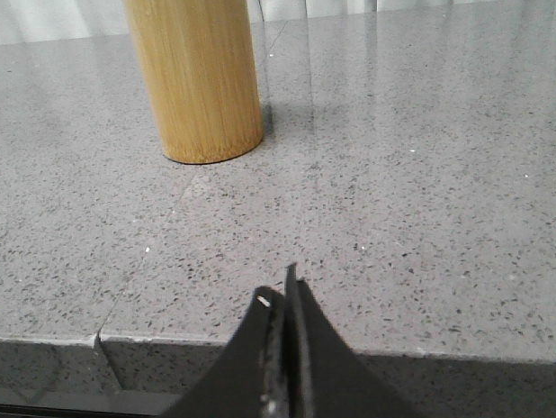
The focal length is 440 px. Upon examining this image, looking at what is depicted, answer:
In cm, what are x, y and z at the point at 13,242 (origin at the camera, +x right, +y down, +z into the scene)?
(-15.6, 2.0, 26.3)

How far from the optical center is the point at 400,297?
194mm

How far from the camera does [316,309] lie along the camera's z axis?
0.098m

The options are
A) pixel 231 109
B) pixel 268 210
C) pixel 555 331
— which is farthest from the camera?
pixel 231 109

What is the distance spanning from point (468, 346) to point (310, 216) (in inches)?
4.25

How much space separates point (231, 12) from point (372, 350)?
216mm

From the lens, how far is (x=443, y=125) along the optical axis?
0.329m

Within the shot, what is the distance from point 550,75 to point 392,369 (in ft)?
1.111

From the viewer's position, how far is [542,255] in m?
0.205

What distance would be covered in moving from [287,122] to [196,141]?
91 mm

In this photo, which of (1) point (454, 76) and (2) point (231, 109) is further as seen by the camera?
(1) point (454, 76)

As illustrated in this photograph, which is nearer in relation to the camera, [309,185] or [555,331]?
[555,331]

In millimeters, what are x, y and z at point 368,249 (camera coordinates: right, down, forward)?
(45, 20, 223)

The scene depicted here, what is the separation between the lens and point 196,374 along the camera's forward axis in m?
0.195

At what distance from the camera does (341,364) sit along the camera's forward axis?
0.077 metres

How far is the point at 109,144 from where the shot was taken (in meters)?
0.370

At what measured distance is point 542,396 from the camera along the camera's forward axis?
17.0 cm

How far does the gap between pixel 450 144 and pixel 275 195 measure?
12.8cm

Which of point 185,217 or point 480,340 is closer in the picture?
point 480,340

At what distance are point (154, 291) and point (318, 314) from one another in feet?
0.453

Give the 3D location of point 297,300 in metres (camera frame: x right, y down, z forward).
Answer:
(0.004, 0.021, 0.102)

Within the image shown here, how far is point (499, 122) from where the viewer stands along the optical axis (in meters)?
0.323

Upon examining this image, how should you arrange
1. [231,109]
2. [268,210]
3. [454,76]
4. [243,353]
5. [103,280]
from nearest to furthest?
[243,353]
[103,280]
[268,210]
[231,109]
[454,76]
